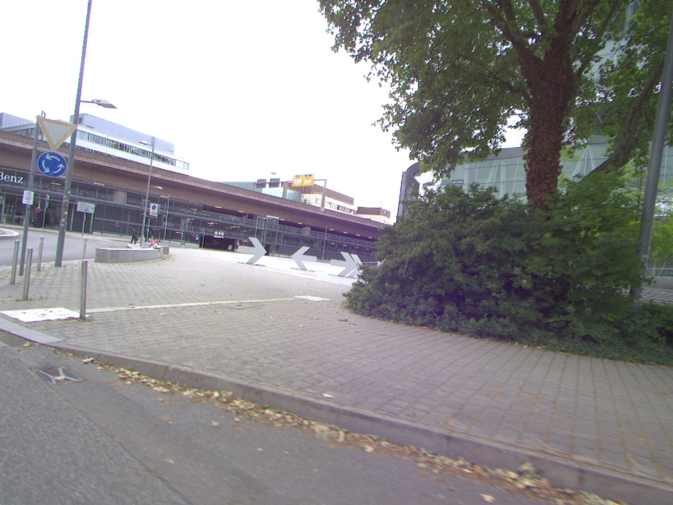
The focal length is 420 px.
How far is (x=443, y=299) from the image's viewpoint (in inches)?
408

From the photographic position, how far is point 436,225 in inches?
429

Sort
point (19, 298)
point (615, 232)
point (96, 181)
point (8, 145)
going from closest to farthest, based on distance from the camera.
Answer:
1. point (19, 298)
2. point (615, 232)
3. point (8, 145)
4. point (96, 181)

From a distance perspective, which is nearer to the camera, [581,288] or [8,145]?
[581,288]

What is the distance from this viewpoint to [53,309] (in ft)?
23.4

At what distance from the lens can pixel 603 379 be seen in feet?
19.1

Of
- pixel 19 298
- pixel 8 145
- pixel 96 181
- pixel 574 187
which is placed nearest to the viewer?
pixel 19 298

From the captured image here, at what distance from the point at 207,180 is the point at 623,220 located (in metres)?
74.4

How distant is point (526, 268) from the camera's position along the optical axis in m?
10.8

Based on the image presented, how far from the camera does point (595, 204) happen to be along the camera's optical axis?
9736mm

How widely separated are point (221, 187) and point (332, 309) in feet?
236

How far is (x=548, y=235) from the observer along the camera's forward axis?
30.0 feet

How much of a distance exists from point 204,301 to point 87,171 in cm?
6928

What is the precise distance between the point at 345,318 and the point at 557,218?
5.85 metres

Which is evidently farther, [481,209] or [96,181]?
[96,181]

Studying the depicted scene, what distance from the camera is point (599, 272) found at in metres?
8.72

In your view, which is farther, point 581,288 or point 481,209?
point 481,209

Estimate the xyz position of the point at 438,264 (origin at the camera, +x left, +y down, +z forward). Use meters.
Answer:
(-2.36, 0.27, 9.49)

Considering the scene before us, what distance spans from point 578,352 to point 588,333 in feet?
2.75

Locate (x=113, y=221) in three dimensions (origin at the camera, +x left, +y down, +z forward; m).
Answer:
(34.00, -4.57, 65.32)

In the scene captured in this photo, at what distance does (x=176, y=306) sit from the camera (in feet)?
28.1

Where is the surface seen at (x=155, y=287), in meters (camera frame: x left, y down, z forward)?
(4.80, 0.89, 11.29)

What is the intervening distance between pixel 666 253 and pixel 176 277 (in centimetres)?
3296
